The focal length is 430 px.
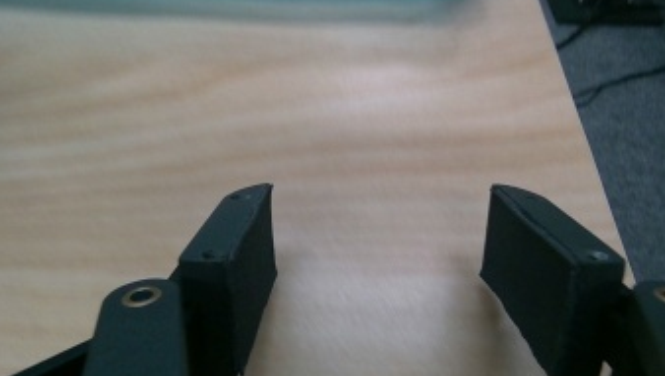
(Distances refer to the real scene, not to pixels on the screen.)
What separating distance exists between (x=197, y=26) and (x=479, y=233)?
0.427 feet

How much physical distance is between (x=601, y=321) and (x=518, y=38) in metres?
0.126

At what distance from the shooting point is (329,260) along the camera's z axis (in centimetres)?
11.6

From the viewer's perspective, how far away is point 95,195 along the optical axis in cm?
12.9

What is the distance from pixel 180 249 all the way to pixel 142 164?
3.3 cm

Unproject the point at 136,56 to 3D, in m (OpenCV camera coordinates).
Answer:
(-0.073, -0.049, 0.161)

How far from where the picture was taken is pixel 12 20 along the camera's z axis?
0.570 feet

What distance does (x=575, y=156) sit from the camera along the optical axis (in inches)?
5.16

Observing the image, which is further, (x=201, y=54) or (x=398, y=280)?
(x=201, y=54)

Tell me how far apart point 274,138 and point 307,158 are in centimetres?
1.4

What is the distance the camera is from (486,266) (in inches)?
4.24

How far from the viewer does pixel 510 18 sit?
167 mm

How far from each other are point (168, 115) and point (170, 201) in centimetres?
3.5

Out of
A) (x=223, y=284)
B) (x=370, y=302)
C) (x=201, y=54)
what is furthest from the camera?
(x=201, y=54)

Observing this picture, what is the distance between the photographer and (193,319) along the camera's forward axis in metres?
0.070

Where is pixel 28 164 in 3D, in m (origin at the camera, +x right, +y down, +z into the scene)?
(-0.095, -0.007, 0.135)

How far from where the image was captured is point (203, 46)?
163 millimetres

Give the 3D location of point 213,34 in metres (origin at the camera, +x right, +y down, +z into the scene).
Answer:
(-0.046, -0.059, 0.166)

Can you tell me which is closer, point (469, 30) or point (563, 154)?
point (563, 154)

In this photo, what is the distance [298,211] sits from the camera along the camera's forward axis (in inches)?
4.88

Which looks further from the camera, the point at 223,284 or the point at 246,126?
the point at 246,126

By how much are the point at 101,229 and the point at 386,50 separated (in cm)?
11.2

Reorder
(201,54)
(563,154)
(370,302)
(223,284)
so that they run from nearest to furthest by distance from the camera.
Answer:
(223,284), (370,302), (563,154), (201,54)
